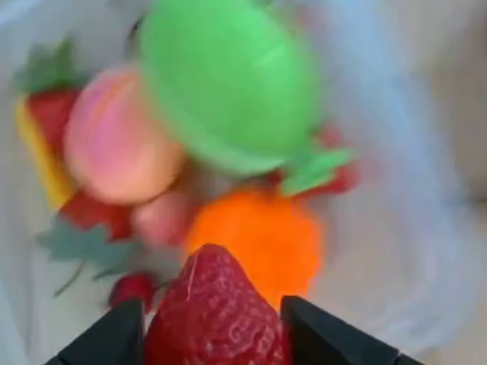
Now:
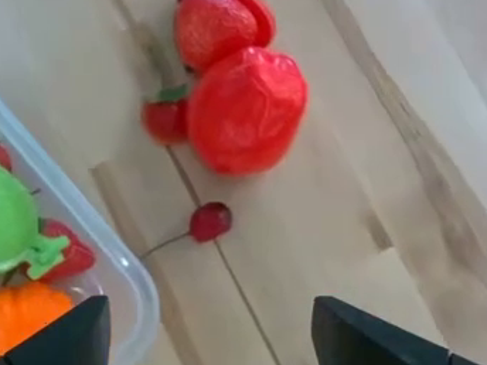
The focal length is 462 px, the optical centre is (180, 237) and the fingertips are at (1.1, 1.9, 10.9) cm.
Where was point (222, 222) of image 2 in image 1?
out of view
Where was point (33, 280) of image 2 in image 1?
[283, 196]
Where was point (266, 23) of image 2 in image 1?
out of view
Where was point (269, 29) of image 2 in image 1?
out of view
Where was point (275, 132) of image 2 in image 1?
out of view
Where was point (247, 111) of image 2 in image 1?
out of view
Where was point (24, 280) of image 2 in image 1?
[268, 193]
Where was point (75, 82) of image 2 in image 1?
out of view
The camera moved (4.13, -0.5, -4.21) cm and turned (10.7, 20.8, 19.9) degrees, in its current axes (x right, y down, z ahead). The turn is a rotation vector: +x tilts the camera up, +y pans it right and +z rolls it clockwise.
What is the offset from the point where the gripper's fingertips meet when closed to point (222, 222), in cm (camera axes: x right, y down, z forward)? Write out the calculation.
Match in image 1: out of view, so can't triangulate
Depth ~ 23.5 cm
Right of the camera = (x - centre x) * depth / focal length = (222 - 180) * 23.5 / 462 = 2.1 cm
Down from the camera = (y - centre y) * depth / focal length = (222 - 237) * 23.5 / 462 = -0.8 cm
Offset = (right, down, depth) - fingertips = (2.1, -0.8, 23.5) - (1.1, 1.9, 10.9) = (1.0, -2.7, 12.6) cm
Between the fingers? no
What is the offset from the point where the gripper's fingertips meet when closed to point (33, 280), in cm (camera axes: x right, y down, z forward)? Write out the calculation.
Match in image 1: (283, 196)
Lens distortion: small
With the camera's turn undone = (283, 196) rotated by (-10.7, -20.8, -19.9) degrees = (111, 279)
Parallax in x = 111 - 33 = 78 px
Pixels from centre = 111 - 180 = -69 px
Depth = (focal length * move right - pixels from centre * move ahead) / parallax = (462 * 4.13 - (-69) * (-4.21)) / 78 = (1908.06 - 290.49) / 78 = 1617.57 / 78 = 20.7 cm
Right of the camera = (x - centre x) * depth / focal length = (33 - 180) * 20.7 / 462 = -6.6 cm
Down from the camera = (y - centre y) * depth / focal length = (280 - 237) * 20.7 / 462 = 1.9 cm
Offset = (right, down, depth) - fingertips = (-6.6, 1.9, 20.7) - (1.1, 1.9, 10.9) = (-7.7, 0.0, 9.8) cm
Between the fingers? no
